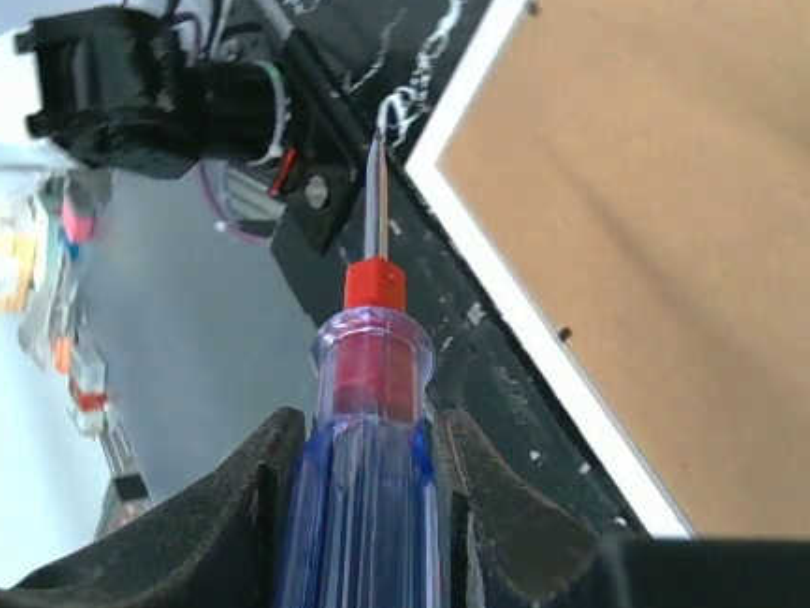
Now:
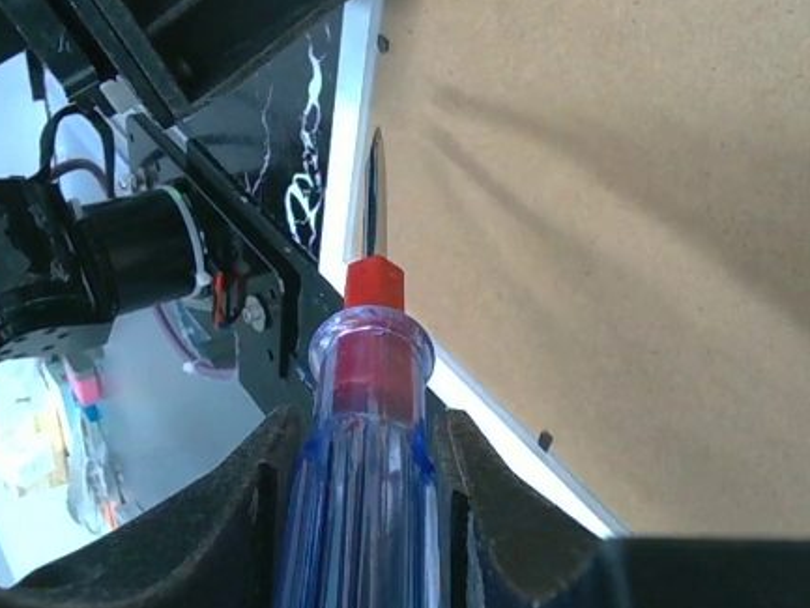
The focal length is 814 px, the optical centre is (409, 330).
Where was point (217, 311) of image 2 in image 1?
[276, 183]
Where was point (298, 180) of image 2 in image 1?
[401, 92]
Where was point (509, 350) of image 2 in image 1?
[558, 263]
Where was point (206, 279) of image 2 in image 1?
[278, 152]
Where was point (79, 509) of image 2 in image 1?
[32, 340]
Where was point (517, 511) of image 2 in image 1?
on the gripper
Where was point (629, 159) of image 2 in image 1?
[702, 146]
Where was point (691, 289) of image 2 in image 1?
[717, 243]
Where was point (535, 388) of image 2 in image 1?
[570, 294]
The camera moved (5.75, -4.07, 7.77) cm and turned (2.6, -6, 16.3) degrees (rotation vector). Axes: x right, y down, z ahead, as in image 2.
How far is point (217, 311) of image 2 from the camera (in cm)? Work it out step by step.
Same point in image 1: (276, 183)
Lens distortion: small
With the camera's turn undone = (276, 183) rotated by (-2.6, 6, -16.3) degrees = (332, 253)
Parallax in x = 332 - 217 = 115 px
Pixels from centre = 332 - 409 = -77 px
Depth = (focal length * move right - pixels from centre * move ahead) / parallax = (814 * 5.75 - (-77) * 7.77) / 115 = (4680.5 - (-598.29)) / 115 = 5278.79 / 115 = 45.9 cm
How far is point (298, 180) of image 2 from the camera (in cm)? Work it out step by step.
Same point in image 1: (401, 92)
Lens distortion: small
With the camera's turn undone = (401, 92) rotated by (-2.6, 6, -16.3) degrees = (424, 131)
Parallax in x = 424 - 298 = 126 px
Pixels from centre = 424 - 409 = 15 px
Depth = (focal length * move right - pixels from centre * move ahead) / parallax = (814 * 5.75 - 15 * 7.77) / 126 = (4680.5 - 116.55) / 126 = 4563.95 / 126 = 36.2 cm
